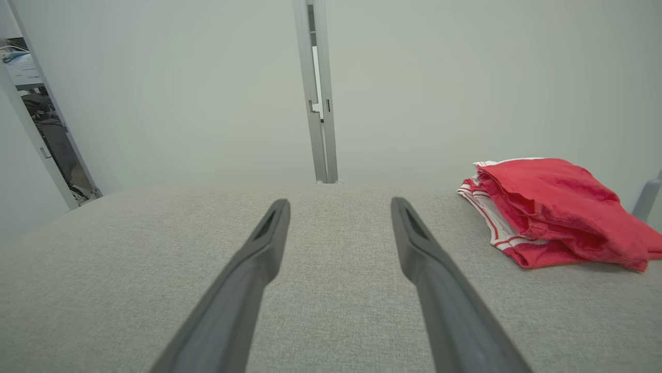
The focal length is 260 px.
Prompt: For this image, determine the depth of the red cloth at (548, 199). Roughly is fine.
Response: 28 centimetres

